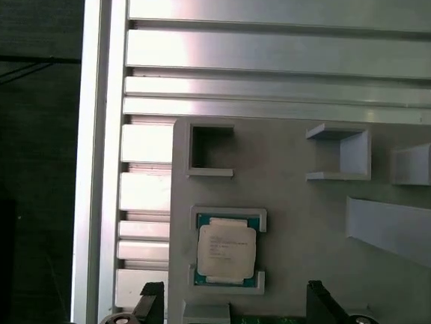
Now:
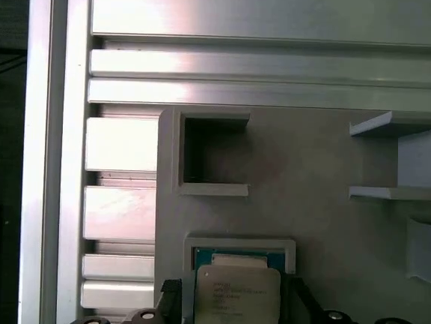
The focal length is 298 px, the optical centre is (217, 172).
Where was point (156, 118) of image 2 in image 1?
[171, 125]
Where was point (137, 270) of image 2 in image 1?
[157, 232]
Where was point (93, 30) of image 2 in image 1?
[127, 63]
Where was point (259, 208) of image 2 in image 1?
[242, 188]
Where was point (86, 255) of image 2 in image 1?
[121, 221]
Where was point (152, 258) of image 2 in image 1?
[168, 223]
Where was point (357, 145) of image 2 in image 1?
[311, 144]
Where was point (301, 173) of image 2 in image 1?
[271, 164]
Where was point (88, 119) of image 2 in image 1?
[123, 126]
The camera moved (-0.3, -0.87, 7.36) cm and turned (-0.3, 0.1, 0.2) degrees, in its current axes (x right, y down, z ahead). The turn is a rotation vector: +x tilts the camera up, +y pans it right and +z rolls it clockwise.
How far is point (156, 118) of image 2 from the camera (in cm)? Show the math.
In image 1: (171, 125)
Lens distortion: small
Corrected for the turn = (171, 125) rotated by (0.3, -0.1, -0.2) degrees = (170, 124)
Disparity in x = 170 - 156 = 14 px
Pixels from centre = 170 - 217 = -47 px
Depth = (focal length · move right - pixels from centre · move ahead) / disparity = (298 · (-0.3) - (-47) · 7.36) / 14 = (-89.4 - (-345.92)) / 14 = 256.52 / 14 = 18.3 cm
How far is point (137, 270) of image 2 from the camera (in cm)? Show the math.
In image 1: (157, 232)
Lens distortion: small
Corrected for the turn = (157, 232) rotated by (0.3, -0.1, -0.2) degrees = (157, 231)
Disparity in y = 231 - 270 = -39 px
Pixels from centre = 231 - 172 = 59 px
Depth = (focal length · move down - pixels from centre · move ahead) / disparity = (298 · (-0.87) - 59 · 7.36) / (-39) = (-259.26 - 434.24) / (-39) = -693.5 / (-39) = 17.8 cm
